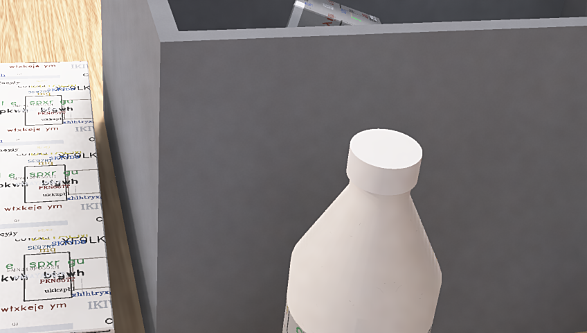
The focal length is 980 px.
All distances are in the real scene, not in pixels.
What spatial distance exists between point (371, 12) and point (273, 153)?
0.34 meters

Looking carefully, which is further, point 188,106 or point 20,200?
point 20,200

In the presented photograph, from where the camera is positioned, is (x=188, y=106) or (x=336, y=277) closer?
(x=336, y=277)

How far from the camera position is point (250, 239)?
20.42 inches

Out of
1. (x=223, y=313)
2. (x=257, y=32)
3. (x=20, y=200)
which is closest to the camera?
(x=257, y=32)

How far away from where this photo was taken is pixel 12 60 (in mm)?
2297

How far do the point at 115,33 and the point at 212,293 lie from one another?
8.17 inches

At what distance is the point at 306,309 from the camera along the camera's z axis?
424 millimetres

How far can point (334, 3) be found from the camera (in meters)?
0.69

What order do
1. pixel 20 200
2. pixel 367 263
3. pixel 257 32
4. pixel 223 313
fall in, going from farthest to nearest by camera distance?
1. pixel 20 200
2. pixel 223 313
3. pixel 257 32
4. pixel 367 263

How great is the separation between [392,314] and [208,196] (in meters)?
0.13

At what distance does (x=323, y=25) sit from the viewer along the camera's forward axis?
590mm

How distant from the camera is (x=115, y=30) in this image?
64.2cm

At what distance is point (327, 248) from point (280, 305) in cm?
14.4

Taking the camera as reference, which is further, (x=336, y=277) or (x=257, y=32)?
(x=257, y=32)

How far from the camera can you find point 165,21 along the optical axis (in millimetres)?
458

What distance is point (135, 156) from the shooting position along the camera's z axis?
580 millimetres

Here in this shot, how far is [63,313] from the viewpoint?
0.53 m

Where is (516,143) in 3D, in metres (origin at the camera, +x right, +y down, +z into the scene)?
(0.120, -0.012, 0.529)

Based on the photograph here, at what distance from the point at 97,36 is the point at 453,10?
5.722 feet

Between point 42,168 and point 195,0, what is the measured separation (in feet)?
0.64

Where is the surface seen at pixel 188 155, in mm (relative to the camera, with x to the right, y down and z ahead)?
(-51, -6, 478)

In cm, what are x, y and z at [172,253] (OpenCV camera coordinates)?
(-6.3, 4.5, 51.0)
